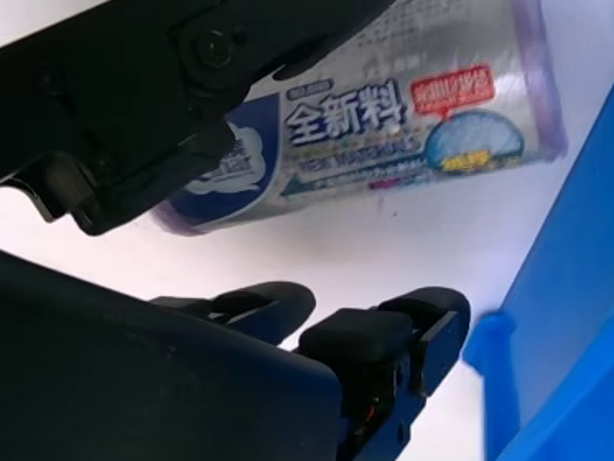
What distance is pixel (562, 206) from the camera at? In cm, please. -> 22
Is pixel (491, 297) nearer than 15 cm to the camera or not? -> no
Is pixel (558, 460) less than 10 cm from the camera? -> no
